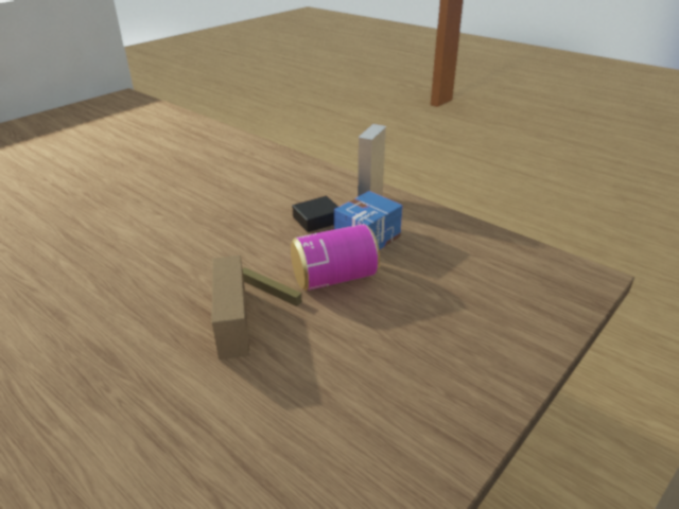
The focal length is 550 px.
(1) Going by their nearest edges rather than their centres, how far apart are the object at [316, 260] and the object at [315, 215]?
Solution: 3.7 in
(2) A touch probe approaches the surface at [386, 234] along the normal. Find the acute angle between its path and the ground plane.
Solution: 0 degrees
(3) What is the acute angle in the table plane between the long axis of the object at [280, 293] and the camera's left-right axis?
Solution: 35 degrees
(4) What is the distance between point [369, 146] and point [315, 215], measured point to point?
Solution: 5.5 in
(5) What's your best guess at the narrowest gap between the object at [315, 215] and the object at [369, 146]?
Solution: 1.7 in
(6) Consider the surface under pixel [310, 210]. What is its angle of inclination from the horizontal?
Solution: 0 degrees
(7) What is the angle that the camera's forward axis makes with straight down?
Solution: 55 degrees
